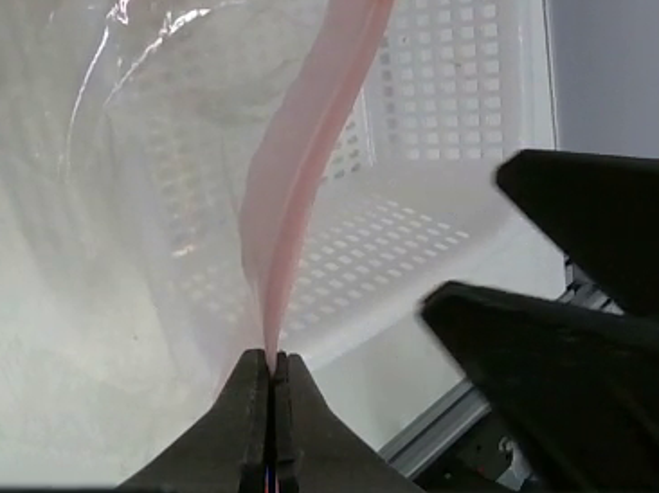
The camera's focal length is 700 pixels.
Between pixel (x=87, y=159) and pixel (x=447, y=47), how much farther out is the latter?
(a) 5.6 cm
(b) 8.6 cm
(b)
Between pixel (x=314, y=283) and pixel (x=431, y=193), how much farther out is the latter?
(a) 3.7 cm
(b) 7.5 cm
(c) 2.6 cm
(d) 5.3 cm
(b)
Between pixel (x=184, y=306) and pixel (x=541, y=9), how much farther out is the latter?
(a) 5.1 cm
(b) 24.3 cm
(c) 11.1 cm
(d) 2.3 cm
(b)
